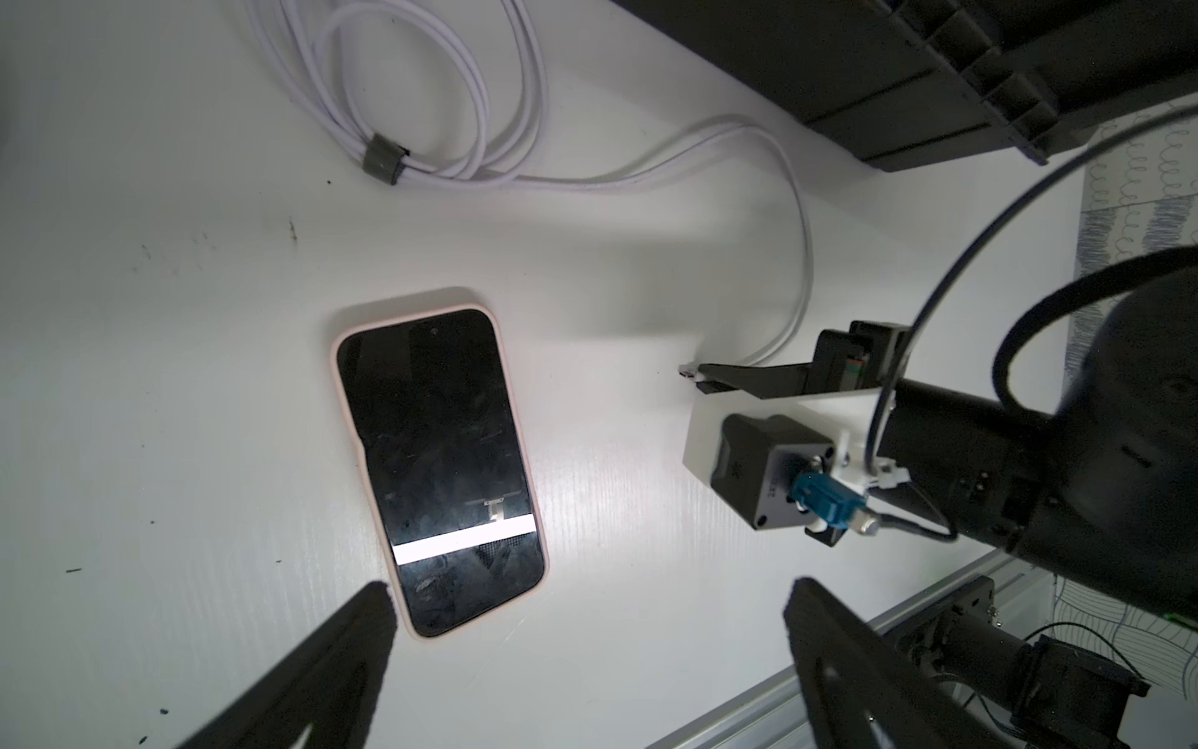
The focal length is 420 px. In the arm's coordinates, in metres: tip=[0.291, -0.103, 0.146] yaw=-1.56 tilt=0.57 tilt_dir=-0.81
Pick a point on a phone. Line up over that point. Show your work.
Phone: at (440, 467)
Where the gripper would land: (484, 450)
Offset right in the picture: about -0.021 m
Offset up in the picture: about -0.006 m
Picture right, in the arm's axes = (cos(yaw), sin(yaw)) = (cos(-1.56), sin(-1.56)) = (0.011, -1.000)
Picture up, in the arm's axes = (-sin(yaw), cos(yaw)) = (1.000, 0.011)
Move = offset right * picture right + offset up * picture up = -0.021 * (0.011, -1.000) + (-0.006) * (1.000, 0.011) = (-0.006, 0.021) m
Target = tip + move = (0.291, -0.103) + (-0.006, 0.021) = (0.285, -0.082) m
Length of the move = sqrt((-0.006)^2 + 0.021^2) = 0.022 m
Lined up to begin with (within 0.02 m)? 0.022 >= 0.02, so no
